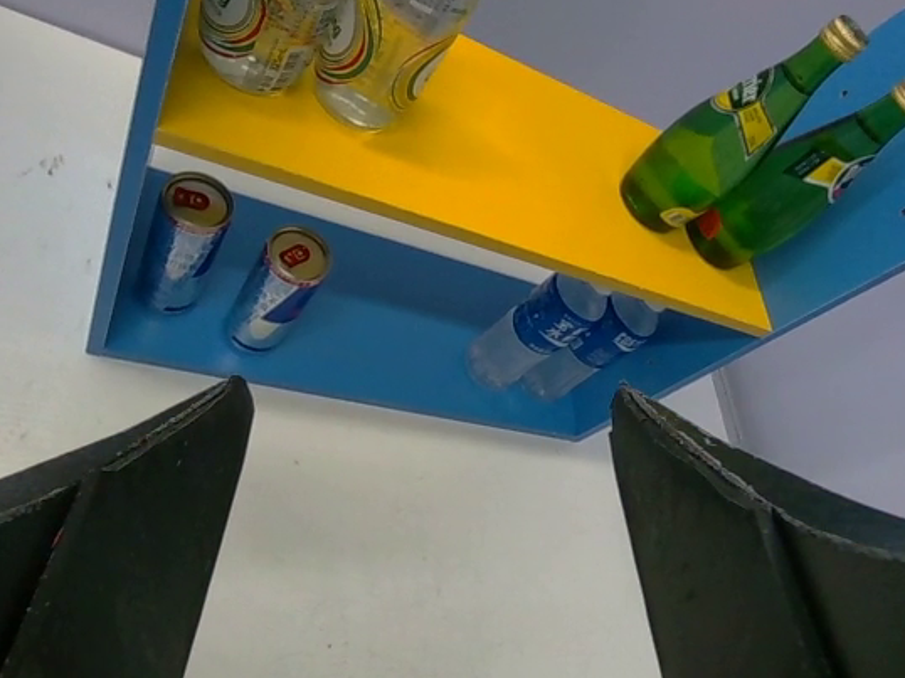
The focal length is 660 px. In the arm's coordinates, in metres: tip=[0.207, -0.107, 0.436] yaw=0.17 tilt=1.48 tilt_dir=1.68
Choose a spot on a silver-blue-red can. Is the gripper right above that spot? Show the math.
Silver-blue-red can: pixel (291, 268)
Going straight down, the gripper lands at: (127, 633)
Error right in the image ~ 0.032 m
Error up in the image ~ 0.237 m
Image right, in the arm's axes = (cos(yaw), sin(yaw)) = (cos(0.17), sin(0.17)) = (0.986, 0.169)
Image up, in the arm's axes = (-sin(yaw), cos(yaw)) = (-0.169, 0.986)
Move = error right * image right + error up * image up = 0.032 * (0.986, 0.169) + 0.237 * (-0.169, 0.986) = (-0.009, 0.239) m
Goal = tip + move = (0.207, -0.107) + (-0.009, 0.239) = (0.198, 0.132) m
Length of the move = sqrt((-0.009)**2 + 0.239**2) = 0.239 m
Lined up (within 0.02 m)? 0.239 >= 0.02, so no
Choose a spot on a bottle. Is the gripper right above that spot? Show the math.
Bottle: pixel (717, 142)
Going straight down, the gripper lands at: (127, 633)
Error right in the image ~ 0.253 m
Error up in the image ~ 0.292 m
Image right, in the arm's axes = (cos(yaw), sin(yaw)) = (cos(0.17), sin(0.17)) = (0.986, 0.169)
Image up, in the arm's axes = (-sin(yaw), cos(yaw)) = (-0.169, 0.986)
Move = error right * image right + error up * image up = 0.253 * (0.986, 0.169) + 0.292 * (-0.169, 0.986) = (0.200, 0.331) m
Goal = tip + move = (0.207, -0.107) + (0.200, 0.331) = (0.407, 0.224) m
Length of the move = sqrt(0.200**2 + 0.331**2) = 0.387 m
Lined up (within 0.02 m)? 0.387 >= 0.02, so no
